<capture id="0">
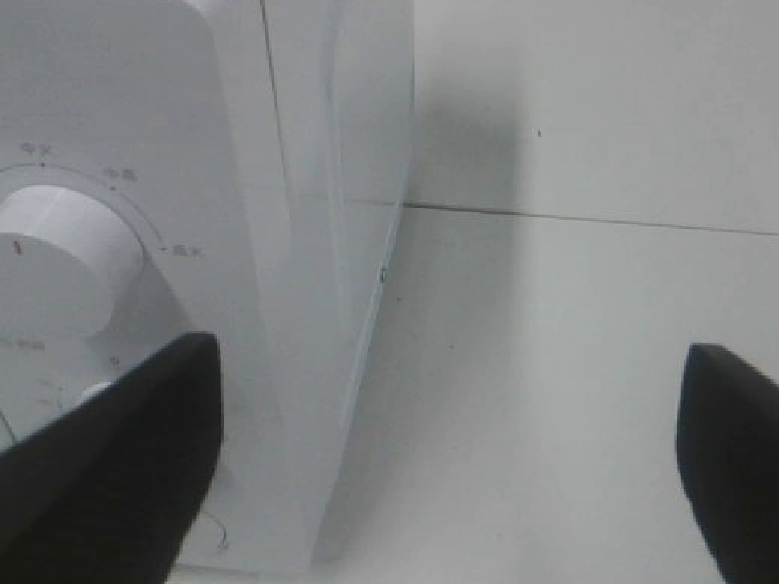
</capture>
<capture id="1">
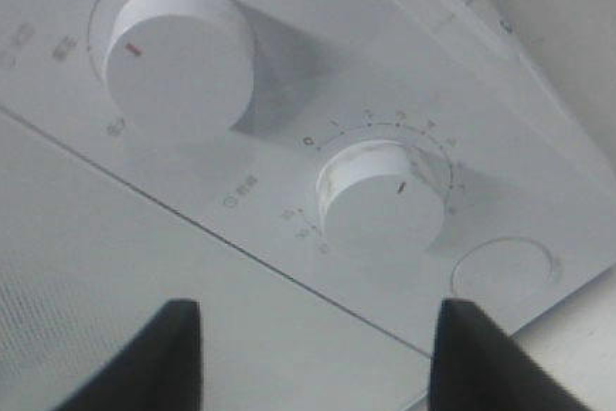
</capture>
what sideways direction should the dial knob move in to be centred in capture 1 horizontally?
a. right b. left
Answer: a. right
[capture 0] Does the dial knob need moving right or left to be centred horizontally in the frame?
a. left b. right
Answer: b. right
